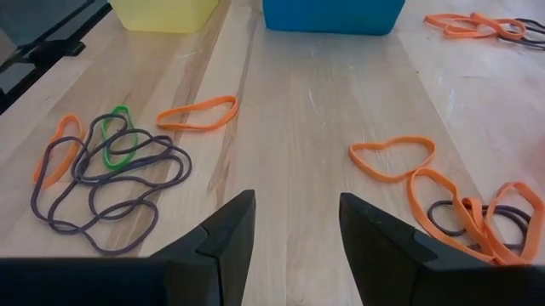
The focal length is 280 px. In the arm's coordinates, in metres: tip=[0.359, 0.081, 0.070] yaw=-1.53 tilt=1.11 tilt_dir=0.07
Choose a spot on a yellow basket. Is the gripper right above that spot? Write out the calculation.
Yellow basket: at (171, 16)
Going straight down, the gripper lands at: (300, 273)
Offset right in the image ≈ -0.145 m
Offset up in the image ≈ 0.310 m
Image right, in the arm's axes = (cos(yaw), sin(yaw)) = (cos(-1.53), sin(-1.53)) = (0.041, -0.999)
Image up, in the arm's axes = (-sin(yaw), cos(yaw)) = (0.999, 0.041)
Move = offset right × image right + offset up × image up = -0.145 × (0.041, -0.999) + 0.310 × (0.999, 0.041) = (0.304, 0.158) m
New position = tip + move = (0.359, 0.081) + (0.304, 0.158) = (0.663, 0.239) m
Distance to move = √(0.304² + 0.158²) = 0.343 m
Lined up (within 0.02 m)? 0.343 ≥ 0.02, so no
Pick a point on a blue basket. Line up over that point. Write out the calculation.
Blue basket: at (366, 17)
Going straight down, the gripper lands at: (300, 273)
Offset right in the image ≈ 0.101 m
Offset up in the image ≈ 0.297 m
Image right, in the arm's axes = (cos(yaw), sin(yaw)) = (cos(-1.53), sin(-1.53)) = (0.041, -0.999)
Image up, in the arm's axes = (-sin(yaw), cos(yaw)) = (0.999, 0.041)
Move = offset right × image right + offset up × image up = 0.101 × (0.041, -0.999) + 0.297 × (0.999, 0.041) = (0.301, -0.089) m
New position = tip + move = (0.359, 0.081) + (0.301, -0.089) = (0.660, -0.008) m
Distance to move = √(0.301² + (-0.089)²) = 0.314 m
Lined up before the move (within 0.02 m)? 0.314 ≥ 0.02, so no
